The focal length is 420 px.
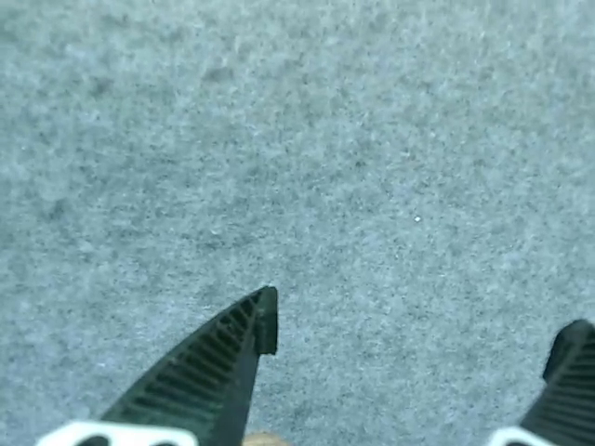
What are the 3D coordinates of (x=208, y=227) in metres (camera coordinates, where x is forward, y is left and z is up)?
(0.167, 0.039, -0.001)

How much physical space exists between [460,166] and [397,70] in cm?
4.7

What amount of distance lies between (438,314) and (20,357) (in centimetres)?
17.0

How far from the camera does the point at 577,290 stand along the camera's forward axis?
0.607ft

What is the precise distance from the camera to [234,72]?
6.32 inches

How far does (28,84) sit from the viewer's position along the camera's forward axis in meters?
0.154

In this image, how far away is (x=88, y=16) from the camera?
0.503 ft

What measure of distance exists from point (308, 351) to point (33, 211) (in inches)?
4.77

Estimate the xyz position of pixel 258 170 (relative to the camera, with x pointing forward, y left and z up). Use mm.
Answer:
(166, 19, 21)

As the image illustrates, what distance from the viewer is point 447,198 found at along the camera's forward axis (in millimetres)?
174

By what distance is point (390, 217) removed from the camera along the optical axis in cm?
17.3

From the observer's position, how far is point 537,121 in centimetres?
17.5

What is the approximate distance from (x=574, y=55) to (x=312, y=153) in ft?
0.382

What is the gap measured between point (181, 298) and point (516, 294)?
14.2 centimetres

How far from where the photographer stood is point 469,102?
171mm

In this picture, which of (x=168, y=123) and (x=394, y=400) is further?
(x=394, y=400)

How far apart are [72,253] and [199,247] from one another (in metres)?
0.048

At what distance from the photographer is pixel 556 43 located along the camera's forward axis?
0.172 meters

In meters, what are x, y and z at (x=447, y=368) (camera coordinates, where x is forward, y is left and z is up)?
(0.183, -0.061, -0.063)

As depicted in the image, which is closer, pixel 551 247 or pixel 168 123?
pixel 168 123
